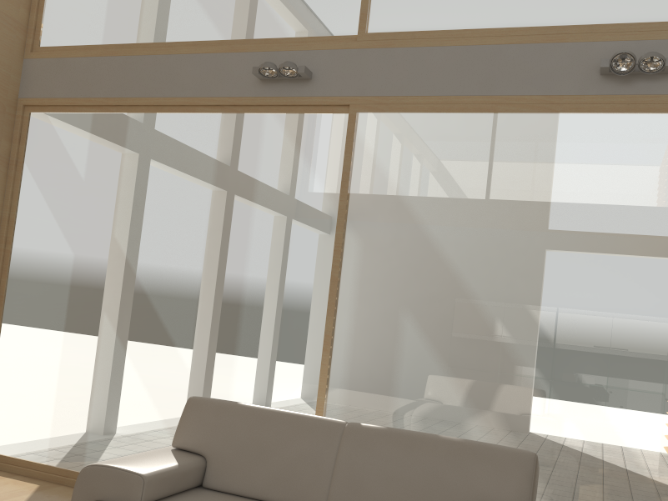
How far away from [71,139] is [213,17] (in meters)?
1.36

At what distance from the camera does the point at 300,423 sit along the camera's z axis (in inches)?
141

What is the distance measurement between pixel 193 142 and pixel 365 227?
4.49 feet

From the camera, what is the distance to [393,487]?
329 cm

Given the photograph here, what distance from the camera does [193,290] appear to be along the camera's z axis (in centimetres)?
482

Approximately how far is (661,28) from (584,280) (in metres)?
1.41

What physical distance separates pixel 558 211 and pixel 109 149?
10.0ft

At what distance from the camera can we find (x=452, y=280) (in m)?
4.24

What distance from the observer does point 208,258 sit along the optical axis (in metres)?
4.82

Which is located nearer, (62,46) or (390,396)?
(390,396)

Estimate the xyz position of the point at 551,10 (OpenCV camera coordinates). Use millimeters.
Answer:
(1227, -1354, 4244)

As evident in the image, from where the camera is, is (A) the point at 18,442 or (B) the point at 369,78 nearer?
(B) the point at 369,78

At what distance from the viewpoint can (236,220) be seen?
4.78m

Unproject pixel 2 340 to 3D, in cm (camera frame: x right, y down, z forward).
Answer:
(-241, 65, 531)

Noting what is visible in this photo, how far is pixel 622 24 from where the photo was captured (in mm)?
4100

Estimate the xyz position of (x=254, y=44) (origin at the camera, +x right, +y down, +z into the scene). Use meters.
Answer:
(-0.52, -1.35, 4.89)

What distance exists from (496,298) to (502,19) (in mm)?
1611

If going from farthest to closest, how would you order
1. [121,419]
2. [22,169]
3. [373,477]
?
[22,169] > [121,419] > [373,477]

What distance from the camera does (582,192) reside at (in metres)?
4.06

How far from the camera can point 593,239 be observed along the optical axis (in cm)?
401

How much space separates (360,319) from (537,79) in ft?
5.57

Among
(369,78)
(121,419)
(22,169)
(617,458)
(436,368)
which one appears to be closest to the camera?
(617,458)
